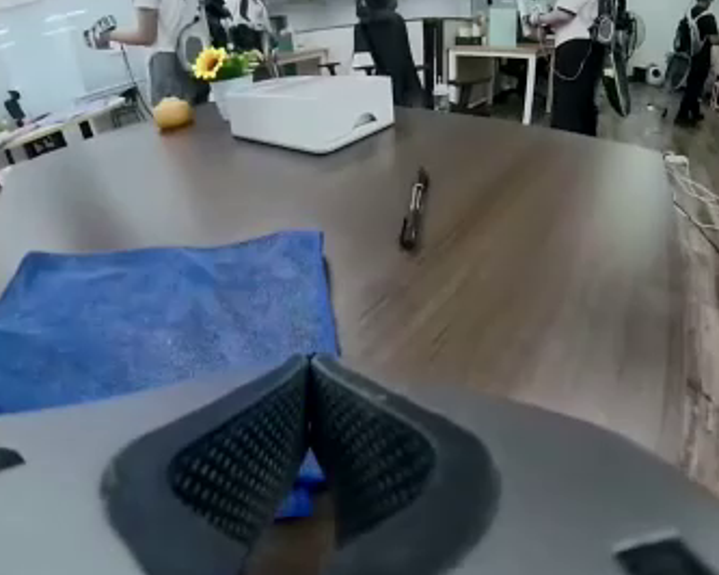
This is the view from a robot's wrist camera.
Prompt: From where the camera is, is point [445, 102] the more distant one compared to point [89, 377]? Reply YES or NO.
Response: YES

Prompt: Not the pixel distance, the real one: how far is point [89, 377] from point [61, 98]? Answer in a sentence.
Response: As the crow flies, point [89, 377] to point [61, 98] is 553.8 cm.

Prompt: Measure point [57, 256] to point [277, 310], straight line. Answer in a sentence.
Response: Point [277, 310] lies at a distance from point [57, 256] of about 25.0 cm.

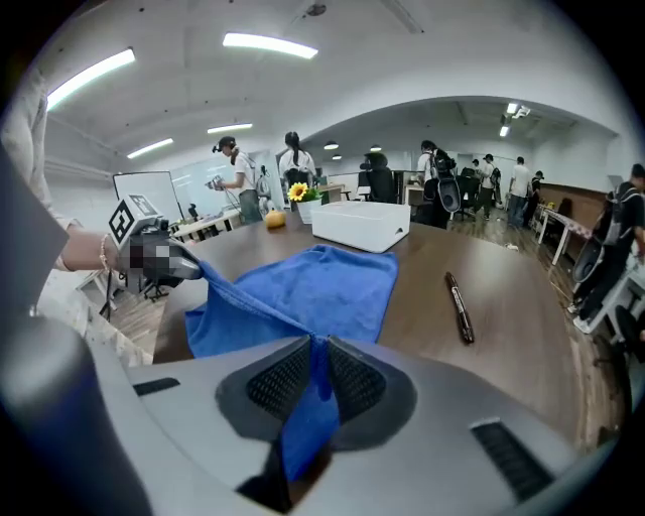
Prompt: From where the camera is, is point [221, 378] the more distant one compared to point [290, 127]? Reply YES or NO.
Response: NO

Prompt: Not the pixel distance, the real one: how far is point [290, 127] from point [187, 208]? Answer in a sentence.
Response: As the crow flies, point [290, 127] to point [187, 208] is 382.8 cm.

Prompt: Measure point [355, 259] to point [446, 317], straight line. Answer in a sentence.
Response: Point [446, 317] lies at a distance from point [355, 259] of about 20.1 cm.

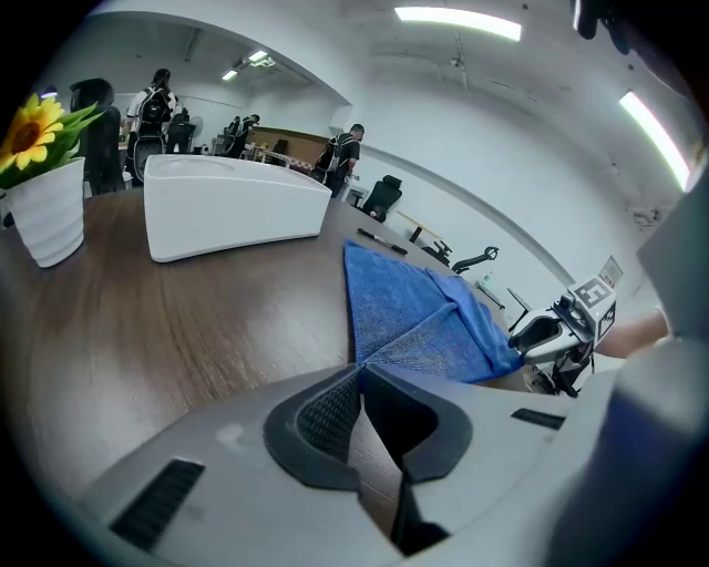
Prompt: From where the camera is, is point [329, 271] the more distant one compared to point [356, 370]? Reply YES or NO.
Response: YES

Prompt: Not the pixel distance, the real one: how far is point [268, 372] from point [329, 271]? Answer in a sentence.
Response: As the crow flies, point [268, 372] to point [329, 271] is 15.3 cm.

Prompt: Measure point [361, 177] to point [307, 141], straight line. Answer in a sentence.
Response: Point [307, 141] lies at a distance from point [361, 177] of about 168.8 cm.

